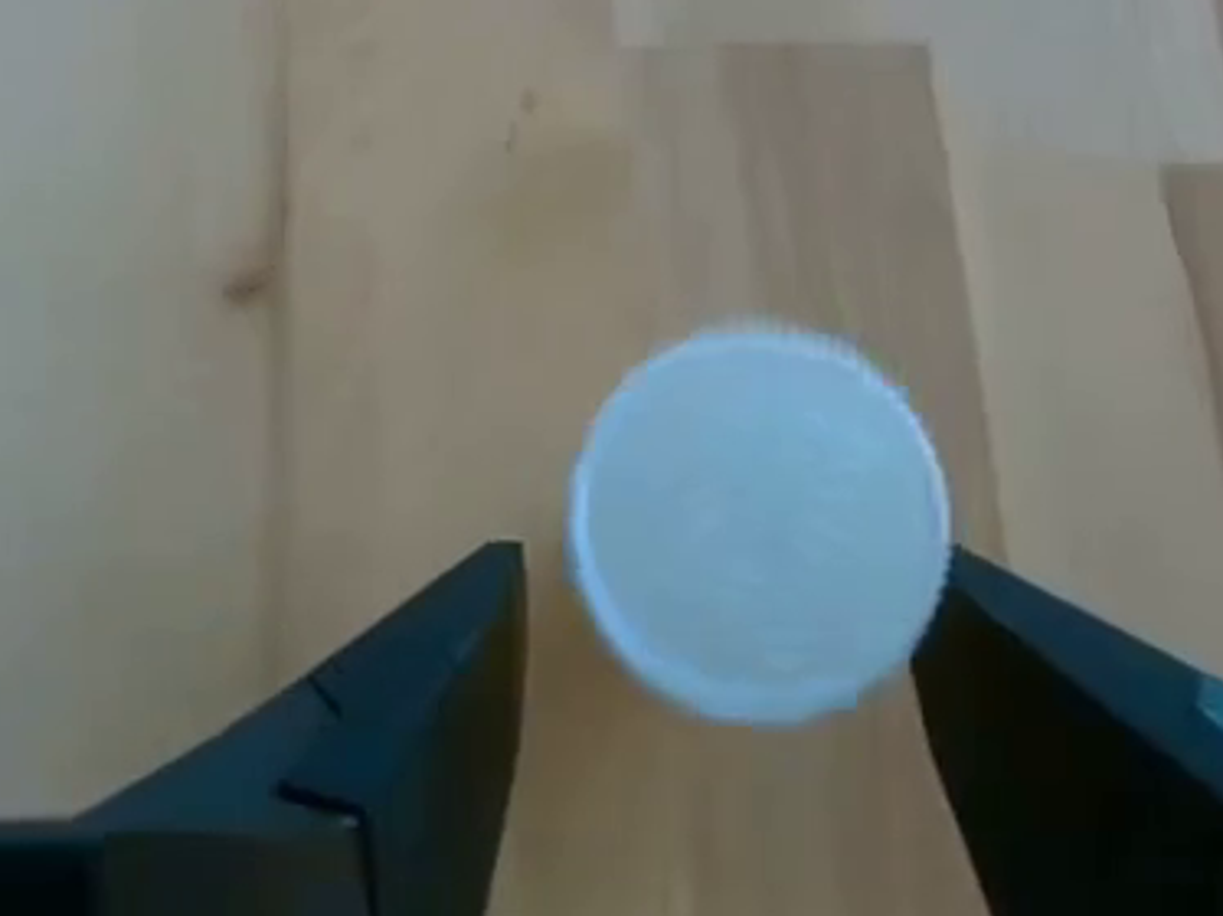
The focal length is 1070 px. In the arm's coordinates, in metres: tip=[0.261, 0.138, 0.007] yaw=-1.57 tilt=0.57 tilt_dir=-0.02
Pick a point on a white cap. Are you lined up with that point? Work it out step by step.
White cap: at (763, 528)
Where the gripper would land: (746, 613)
Error right in the image ≈ -0.003 m
Error up in the image ≈ 0.004 m
Image right, in the arm's axes = (cos(yaw), sin(yaw)) = (cos(-1.57), sin(-1.57)) = (0.001, -1.000)
Image up, in the arm's axes = (-sin(yaw), cos(yaw)) = (1.000, 0.001)
Move = error right * image right + error up * image up = -0.003 * (0.001, -1.000) + 0.004 * (1.000, 0.001) = (0.004, 0.003) m
New position = tip + move = (0.261, 0.138) + (0.004, 0.003) = (0.265, 0.141) m
Length of the move = sqrt(0.004^2 + 0.003^2) = 0.005 m
Lined up (within 0.02 m)? 0.005 < 0.02, so yes
